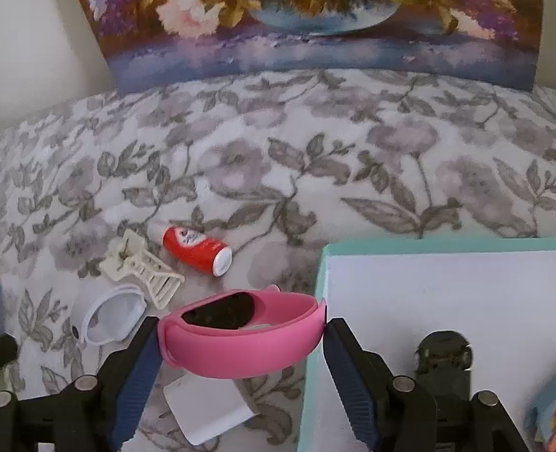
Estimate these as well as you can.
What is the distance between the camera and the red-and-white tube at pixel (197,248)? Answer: Approx. 0.212 meters
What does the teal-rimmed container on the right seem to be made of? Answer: Plastic
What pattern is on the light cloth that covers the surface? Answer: It has a pattern of grey leaves and stems.
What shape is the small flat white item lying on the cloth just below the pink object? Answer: Square
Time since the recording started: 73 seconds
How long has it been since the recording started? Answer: 73 seconds
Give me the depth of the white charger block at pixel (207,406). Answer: Approx. 0.149 meters
